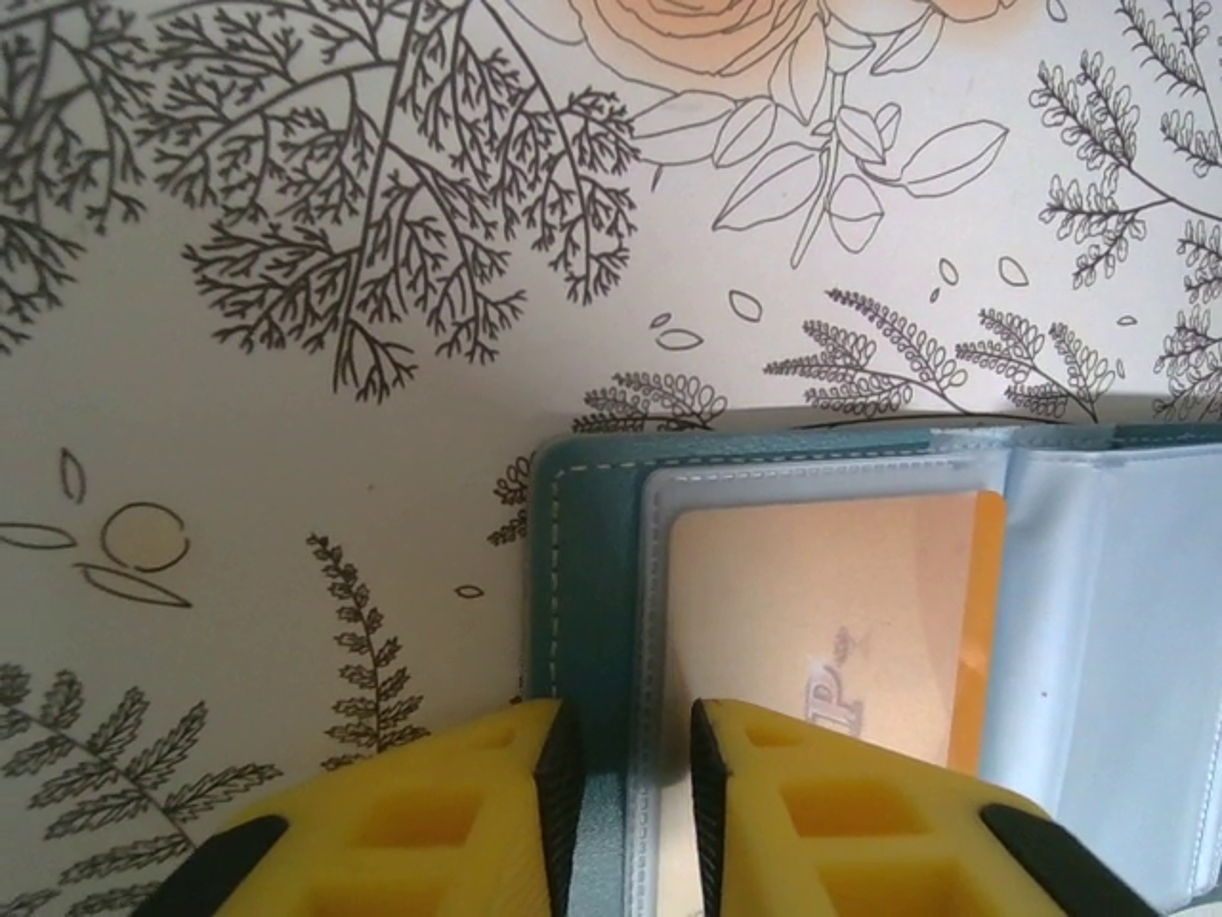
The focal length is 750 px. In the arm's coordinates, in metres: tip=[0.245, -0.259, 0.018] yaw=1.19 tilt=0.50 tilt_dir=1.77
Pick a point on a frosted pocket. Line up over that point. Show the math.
Frosted pocket: at (659, 575)
Spot straight below the gripper: (621, 720)
Error right in the picture: about 0.005 m
Error up in the picture: about 0.019 m
Picture right, in the arm's axes = (cos(yaw), sin(yaw)) = (cos(1.19), sin(1.19)) = (0.372, 0.928)
Picture up, in the arm's axes = (-sin(yaw), cos(yaw)) = (-0.928, 0.372)
Move = error right * picture right + error up * picture up = 0.005 * (0.372, 0.928) + 0.019 * (-0.928, 0.372) = (-0.016, 0.012) m
New position = tip + move = (0.245, -0.259) + (-0.016, 0.012) = (0.229, -0.247) m
Length of the move = sqrt((-0.016)^2 + 0.012^2) = 0.02000 m
Already lined up (within 0.02 m)? 0.02000 >= 0.02, so no
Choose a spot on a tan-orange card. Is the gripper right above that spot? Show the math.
Tan-orange card: at (823, 629)
Spot straight below the gripper: (621, 720)
Error right in the picture: about 0.029 m
Error up in the picture: about 0.008 m
Picture right, in the arm's axes = (cos(yaw), sin(yaw)) = (cos(1.19), sin(1.19)) = (0.372, 0.928)
Picture up, in the arm's axes = (-sin(yaw), cos(yaw)) = (-0.928, 0.372)
Move = error right * picture right + error up * picture up = 0.029 * (0.372, 0.928) + 0.008 * (-0.928, 0.372) = (0.003, 0.030) m
New position = tip + move = (0.245, -0.259) + (0.003, 0.030) = (0.248, -0.229) m
Length of the move = sqrt(0.003^2 + 0.030^2) = 0.030 m
Lined up (within 0.02 m)? 0.030 >= 0.02, so no
